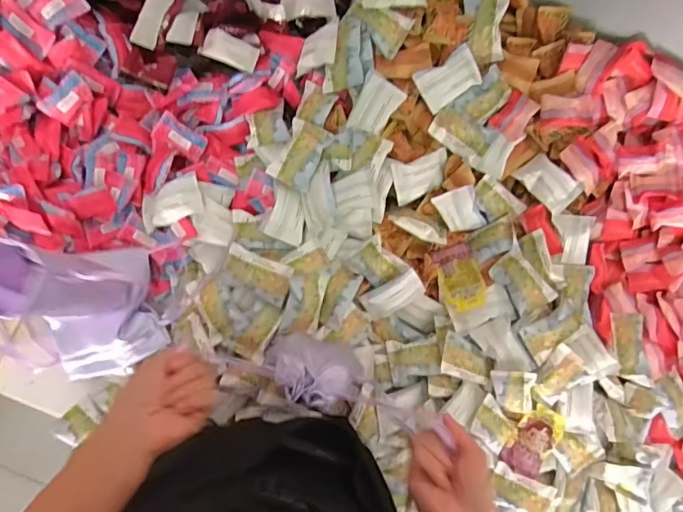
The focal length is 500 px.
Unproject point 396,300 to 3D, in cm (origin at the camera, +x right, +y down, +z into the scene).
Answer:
(6.7, 5.4, 60.1)

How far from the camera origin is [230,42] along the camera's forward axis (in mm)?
576

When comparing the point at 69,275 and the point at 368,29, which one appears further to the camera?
the point at 368,29

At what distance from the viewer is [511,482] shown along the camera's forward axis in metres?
0.59

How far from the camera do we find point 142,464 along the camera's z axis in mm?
409

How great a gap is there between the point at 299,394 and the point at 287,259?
6.53 inches

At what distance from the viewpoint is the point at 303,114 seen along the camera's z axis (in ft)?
1.91

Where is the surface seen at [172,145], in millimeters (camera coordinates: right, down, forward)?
(-198, -129, 599)

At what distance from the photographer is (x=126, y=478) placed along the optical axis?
1.311ft

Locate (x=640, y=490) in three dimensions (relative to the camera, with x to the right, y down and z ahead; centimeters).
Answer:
(38.4, 30.1, 62.0)

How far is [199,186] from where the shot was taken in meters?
0.58

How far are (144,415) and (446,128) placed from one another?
0.43m

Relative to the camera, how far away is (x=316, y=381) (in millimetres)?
500

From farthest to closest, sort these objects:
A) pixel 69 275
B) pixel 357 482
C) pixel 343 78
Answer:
1. pixel 343 78
2. pixel 69 275
3. pixel 357 482

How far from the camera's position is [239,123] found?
1.986 ft

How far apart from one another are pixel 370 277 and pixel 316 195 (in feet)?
0.38

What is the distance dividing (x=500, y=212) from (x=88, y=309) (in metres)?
0.48

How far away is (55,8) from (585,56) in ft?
1.99

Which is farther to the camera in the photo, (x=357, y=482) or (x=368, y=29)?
(x=368, y=29)

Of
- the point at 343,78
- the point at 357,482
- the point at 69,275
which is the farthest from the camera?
the point at 343,78

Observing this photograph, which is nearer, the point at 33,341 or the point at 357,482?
the point at 357,482

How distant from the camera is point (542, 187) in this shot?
0.59 metres

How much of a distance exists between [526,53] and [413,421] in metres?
0.46
